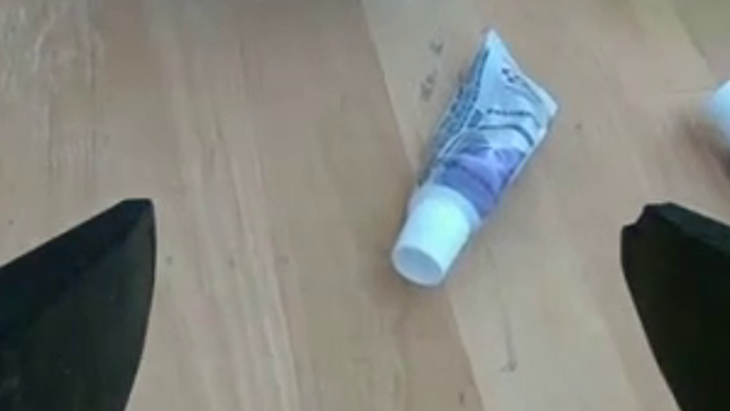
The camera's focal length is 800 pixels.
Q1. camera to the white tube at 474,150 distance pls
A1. 9.0 inches.

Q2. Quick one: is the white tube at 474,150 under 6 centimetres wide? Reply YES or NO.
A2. YES.

